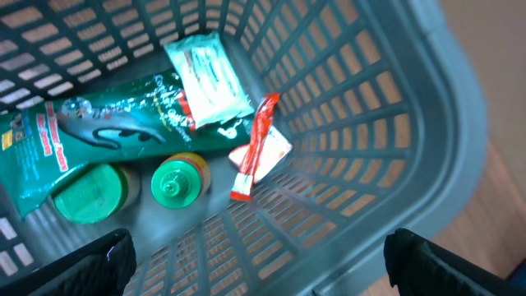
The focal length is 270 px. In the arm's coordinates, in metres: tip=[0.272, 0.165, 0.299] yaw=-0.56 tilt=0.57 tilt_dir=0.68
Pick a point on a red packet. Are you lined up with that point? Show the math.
Red packet: pixel (240, 194)
Going straight down, the gripper lands at: (221, 187)
Gap right in the image ≈ 0.021 m
Gap up in the image ≈ -0.006 m
Image right, in the arm's axes = (cos(yaw), sin(yaw)) = (cos(-0.56), sin(-0.56)) = (0.847, -0.531)
Image up, in the arm's axes = (-sin(yaw), cos(yaw)) = (0.531, 0.847)
Move = gap right · image right + gap up · image up = 0.021 · (0.847, -0.531) + (-0.006) · (0.531, 0.847) = (0.015, -0.016) m
New position = tip + move = (0.272, 0.165) + (0.015, -0.016) = (0.287, 0.149) m
Distance to move = √(0.015² + (-0.016)²) = 0.022 m
Lined up (within 0.02 m)? 0.022 ≥ 0.02, so no
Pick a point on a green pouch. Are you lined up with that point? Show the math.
Green pouch: pixel (126, 122)
Going straight down, the gripper lands at: (221, 187)
Gap right in the image ≈ -0.117 m
Gap up in the image ≈ 0.080 m
Image right, in the arm's axes = (cos(yaw), sin(yaw)) = (cos(-0.56), sin(-0.56)) = (0.847, -0.531)
Image up, in the arm's axes = (-sin(yaw), cos(yaw)) = (0.531, 0.847)
Move = gap right · image right + gap up · image up = -0.117 · (0.847, -0.531) + 0.080 · (0.531, 0.847) = (-0.057, 0.130) m
New position = tip + move = (0.272, 0.165) + (-0.057, 0.130) = (0.215, 0.295) m
Distance to move = √((-0.057)² + 0.130²) = 0.142 m
Lined up (within 0.02 m)? 0.142 ≥ 0.02, so no
